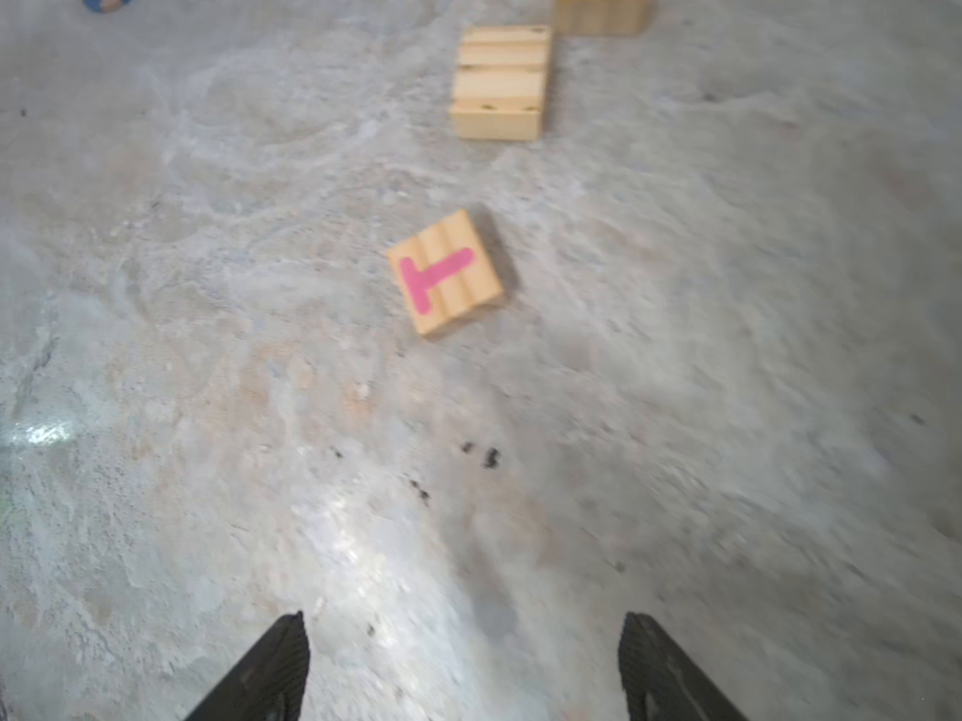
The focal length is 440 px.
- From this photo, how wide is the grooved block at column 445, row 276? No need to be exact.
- 0.03 m
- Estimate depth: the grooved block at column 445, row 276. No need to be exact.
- 0.14 m
